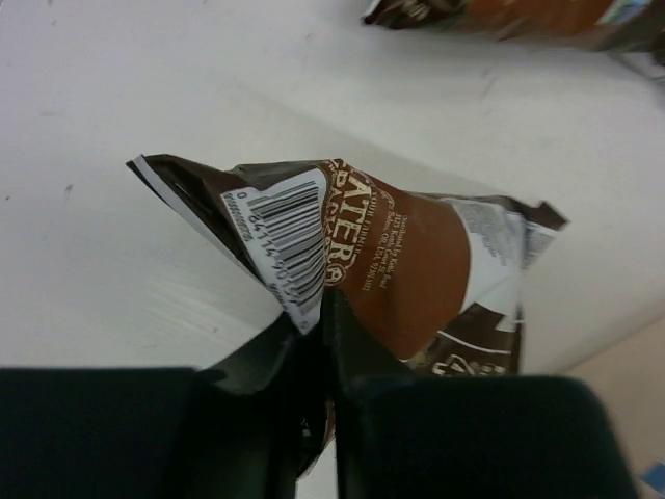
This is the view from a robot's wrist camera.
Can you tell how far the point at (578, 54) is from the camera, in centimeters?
28.3
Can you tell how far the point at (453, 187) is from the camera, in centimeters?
28.0
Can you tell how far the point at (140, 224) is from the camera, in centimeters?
26.4
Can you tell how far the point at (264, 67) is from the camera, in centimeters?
26.6
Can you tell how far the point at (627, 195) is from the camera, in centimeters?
29.0
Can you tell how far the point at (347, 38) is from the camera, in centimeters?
26.9
